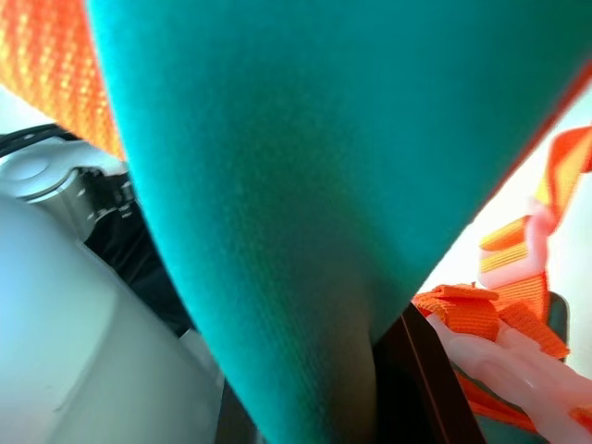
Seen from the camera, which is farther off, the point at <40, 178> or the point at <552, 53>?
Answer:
the point at <40, 178>
